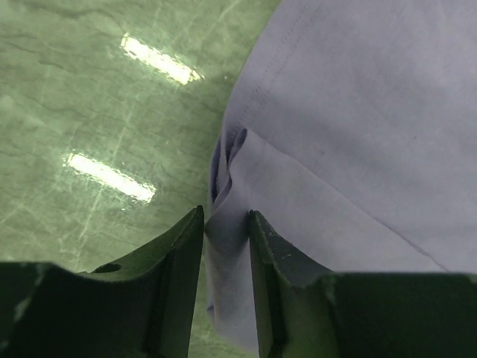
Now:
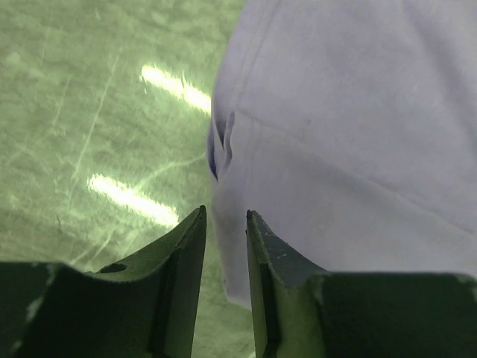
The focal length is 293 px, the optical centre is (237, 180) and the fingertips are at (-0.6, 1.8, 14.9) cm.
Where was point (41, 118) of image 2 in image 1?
[41, 172]
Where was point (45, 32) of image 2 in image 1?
[44, 72]
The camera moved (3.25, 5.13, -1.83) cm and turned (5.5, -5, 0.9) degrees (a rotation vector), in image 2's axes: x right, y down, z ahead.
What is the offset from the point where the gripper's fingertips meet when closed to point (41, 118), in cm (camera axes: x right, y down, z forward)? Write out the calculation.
Match in image 1: (41, 172)
Lens distortion: small
With the camera's turn undone = (41, 172) rotated by (-5.5, 5, -0.9) degrees = (76, 203)
Parallax in y = 203 - 118 = 85 px
Pixels from centre = 203 - 180 = 23 px
Depth = (focal length * move down - pixels from centre * move ahead) / parallax = (293 * 5.13 - 23 * (-1.83)) / 85 = (1503.09 - (-42.09)) / 85 = 1545.18 / 85 = 18.2 cm
Right of the camera ≈ -12.4 cm
Down from the camera ≈ -3.9 cm
Offset = (right, down, depth) - fingertips = (-12.4, -3.9, 18.2) - (-0.6, 1.8, 14.9) = (-11.8, -5.7, 3.3) cm
Between the fingers? no
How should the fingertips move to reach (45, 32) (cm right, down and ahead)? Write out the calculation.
Match in image 1: (44, 72)
Lens distortion: small
With the camera's turn undone = (44, 72) rotated by (-5.5, 5, -0.9) degrees = (82, 110)
Parallax in y = 110 - 32 = 78 px
Pixels from centre = 110 - 180 = -70 px
Depth = (focal length * move down - pixels from centre * move ahead) / parallax = (293 * 5.13 - (-70) * (-1.83)) / 78 = (1503.09 - 128.1) / 78 = 1374.99 / 78 = 17.6 cm
Right of the camera ≈ -11.7 cm
Down from the camera ≈ -9.1 cm
Offset = (right, down, depth) - fingertips = (-11.7, -9.1, 17.6) - (-0.6, 1.8, 14.9) = (-11.1, -10.9, 2.7) cm
Between the fingers? no
